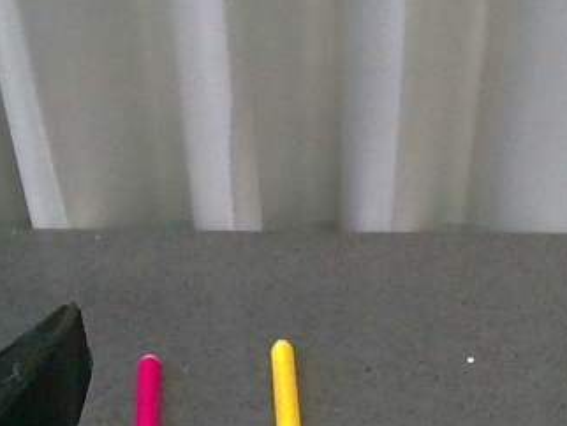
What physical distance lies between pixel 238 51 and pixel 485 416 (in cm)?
32.7

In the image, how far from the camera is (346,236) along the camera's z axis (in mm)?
646

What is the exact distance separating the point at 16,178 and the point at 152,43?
0.663 ft

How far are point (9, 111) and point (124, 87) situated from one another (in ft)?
0.32

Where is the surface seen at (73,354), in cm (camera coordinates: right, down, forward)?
(-2.9, 1.9, 9.8)

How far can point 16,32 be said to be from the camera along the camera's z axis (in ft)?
1.80

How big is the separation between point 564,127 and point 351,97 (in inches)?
7.28

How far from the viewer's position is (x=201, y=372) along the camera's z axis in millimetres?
504

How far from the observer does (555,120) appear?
590mm

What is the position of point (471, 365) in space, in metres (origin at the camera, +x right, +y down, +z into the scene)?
(0.133, 0.107, 0.498)

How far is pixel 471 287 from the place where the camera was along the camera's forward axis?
57.6 cm

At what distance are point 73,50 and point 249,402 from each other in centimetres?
31.9

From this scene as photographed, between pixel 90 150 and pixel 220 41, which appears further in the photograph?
pixel 90 150

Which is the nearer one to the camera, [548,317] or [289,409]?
[289,409]

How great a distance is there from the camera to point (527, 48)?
56.8 centimetres

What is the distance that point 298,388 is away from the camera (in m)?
0.49

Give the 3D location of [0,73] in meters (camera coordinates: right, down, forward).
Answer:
(-0.231, -0.115, 0.574)

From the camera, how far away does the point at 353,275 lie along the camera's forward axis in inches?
23.42

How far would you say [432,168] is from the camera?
63.4 centimetres

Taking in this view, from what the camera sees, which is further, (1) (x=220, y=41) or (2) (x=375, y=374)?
(1) (x=220, y=41)

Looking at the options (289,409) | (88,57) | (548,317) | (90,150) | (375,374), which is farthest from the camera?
(90,150)

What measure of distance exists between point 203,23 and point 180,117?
0.339 ft

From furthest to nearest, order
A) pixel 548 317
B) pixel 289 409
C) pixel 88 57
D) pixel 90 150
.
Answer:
1. pixel 90 150
2. pixel 88 57
3. pixel 548 317
4. pixel 289 409
